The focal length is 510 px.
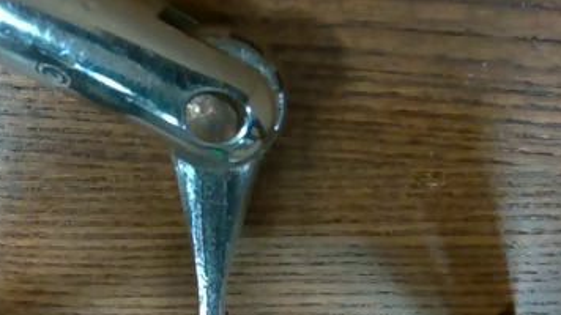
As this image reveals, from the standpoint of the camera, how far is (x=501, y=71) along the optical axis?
0.252 ft

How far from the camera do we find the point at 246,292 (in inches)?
3.57

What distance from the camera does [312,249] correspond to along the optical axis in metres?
0.088

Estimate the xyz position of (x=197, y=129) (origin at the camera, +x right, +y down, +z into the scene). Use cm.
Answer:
(-1.0, -0.3, 6.4)

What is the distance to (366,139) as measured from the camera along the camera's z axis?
7.8cm

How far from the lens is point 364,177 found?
82 mm

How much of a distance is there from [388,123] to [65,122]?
4.8 centimetres

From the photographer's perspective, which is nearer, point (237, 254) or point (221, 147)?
point (221, 147)

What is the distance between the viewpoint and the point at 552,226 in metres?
0.090

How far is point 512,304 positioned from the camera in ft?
0.316

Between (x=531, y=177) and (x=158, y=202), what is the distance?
6.0 centimetres

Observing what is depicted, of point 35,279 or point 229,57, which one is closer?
point 229,57

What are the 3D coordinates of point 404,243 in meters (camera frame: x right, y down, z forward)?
(0.021, 0.014, 0.088)

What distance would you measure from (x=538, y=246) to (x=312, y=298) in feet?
0.129

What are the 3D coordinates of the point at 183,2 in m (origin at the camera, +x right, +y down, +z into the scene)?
(-0.013, -0.021, 0.067)

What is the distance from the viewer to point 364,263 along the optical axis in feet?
0.297

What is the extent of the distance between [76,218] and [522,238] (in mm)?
74

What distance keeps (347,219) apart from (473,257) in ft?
0.078

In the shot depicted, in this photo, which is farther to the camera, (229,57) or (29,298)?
(29,298)

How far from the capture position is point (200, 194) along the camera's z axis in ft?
0.244

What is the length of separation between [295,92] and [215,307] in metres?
0.039
